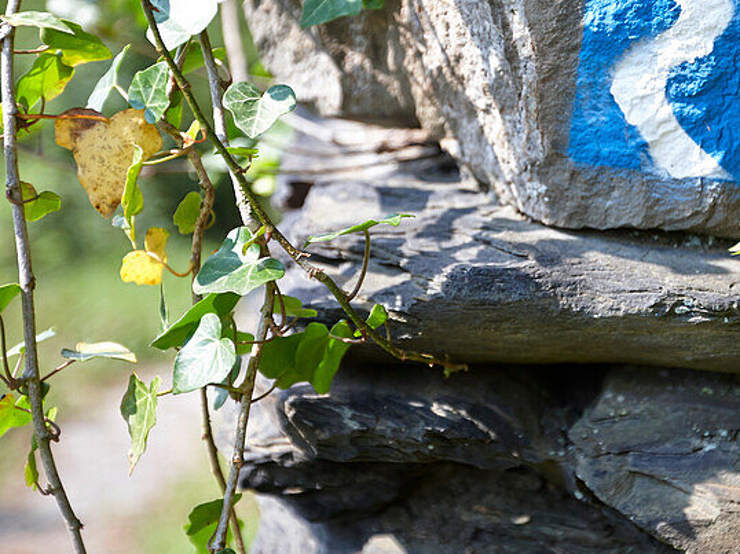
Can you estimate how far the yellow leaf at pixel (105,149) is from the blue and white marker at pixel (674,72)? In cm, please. 26.3
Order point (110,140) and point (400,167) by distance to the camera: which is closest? point (110,140)
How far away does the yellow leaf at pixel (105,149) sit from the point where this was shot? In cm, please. 58.8
